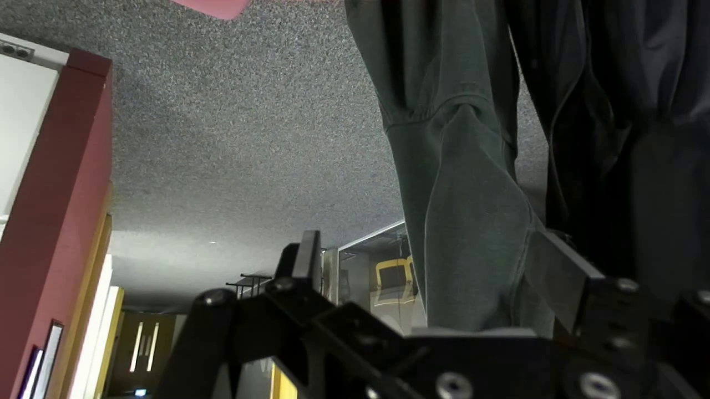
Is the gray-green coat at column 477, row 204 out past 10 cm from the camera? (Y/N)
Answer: Y
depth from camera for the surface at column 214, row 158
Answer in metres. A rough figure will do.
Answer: 2.83 m
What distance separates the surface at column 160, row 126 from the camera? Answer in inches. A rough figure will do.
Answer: 96 in
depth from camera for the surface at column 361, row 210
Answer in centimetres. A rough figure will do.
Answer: 380 cm
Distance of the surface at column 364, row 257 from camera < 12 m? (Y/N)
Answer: Y
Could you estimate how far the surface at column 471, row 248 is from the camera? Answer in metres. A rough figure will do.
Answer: 0.29 m
